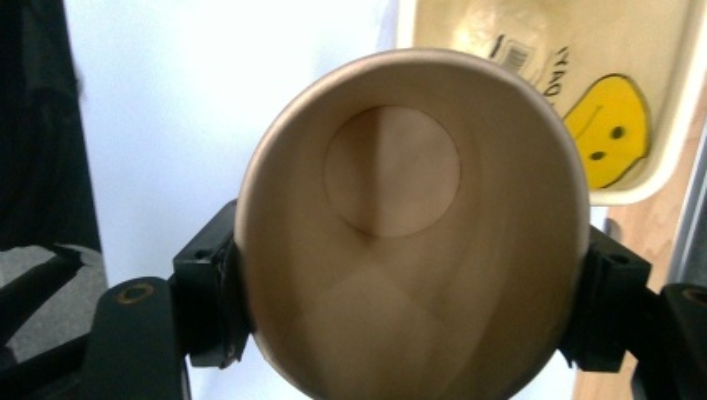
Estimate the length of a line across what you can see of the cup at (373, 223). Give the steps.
True size: about 7.0 cm
Opposite edges: (235, 223), (586, 223)
Size in pixels = 586 - 235 = 351 px
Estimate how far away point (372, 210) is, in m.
0.15
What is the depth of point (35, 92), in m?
0.30
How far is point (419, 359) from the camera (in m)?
0.09
